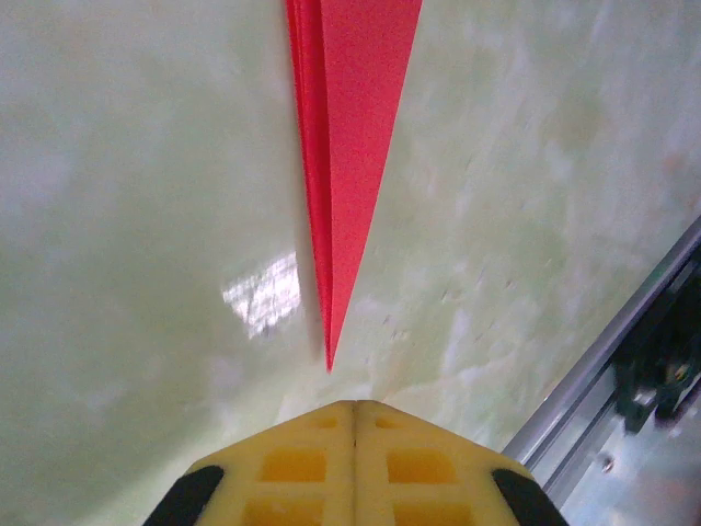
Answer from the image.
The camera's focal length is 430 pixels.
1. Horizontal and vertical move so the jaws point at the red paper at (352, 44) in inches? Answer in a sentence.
Shift 0.1 inches left and 2.7 inches up.
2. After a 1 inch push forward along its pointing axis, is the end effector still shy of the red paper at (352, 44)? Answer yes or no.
Yes.
